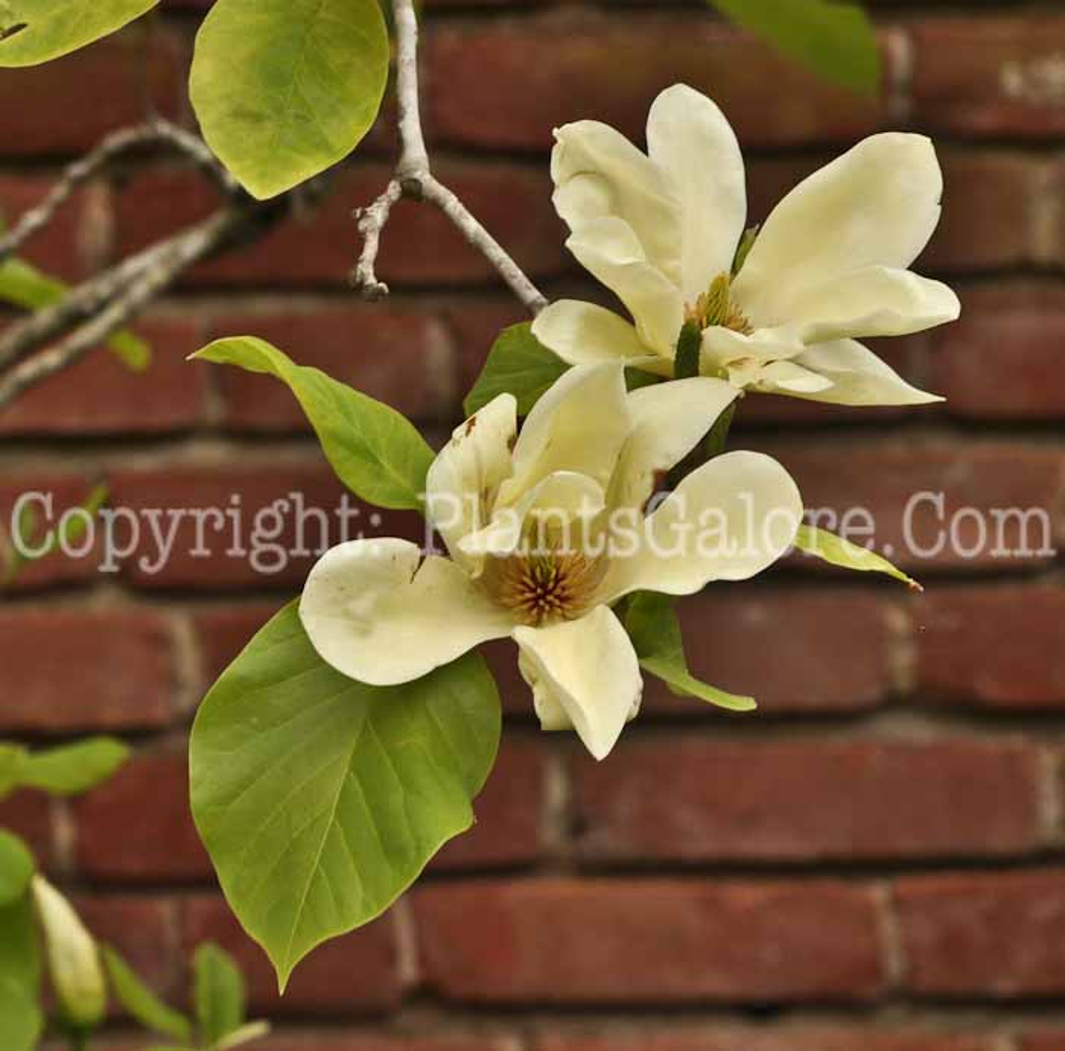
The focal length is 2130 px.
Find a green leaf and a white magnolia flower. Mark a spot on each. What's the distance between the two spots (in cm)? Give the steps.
Green leaf: at (330, 785), depth ≈ 60.6 cm
White magnolia flower: at (556, 546), depth ≈ 62.4 cm
Offset across the image ≈ 9.4 cm
Depth offset = 62.4 − 60.6 = 1.8 cm
Straight-line distance = √(offset across the image² + depth offset²) = √(9.4² + 1.8²) = 9.6 cm
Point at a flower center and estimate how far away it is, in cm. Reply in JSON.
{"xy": [543, 584], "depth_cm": 62.7}
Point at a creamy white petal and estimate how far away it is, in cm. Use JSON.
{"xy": [700, 181], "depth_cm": 66.2}
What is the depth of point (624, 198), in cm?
64.6
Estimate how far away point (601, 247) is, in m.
0.614
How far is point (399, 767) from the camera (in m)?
0.609
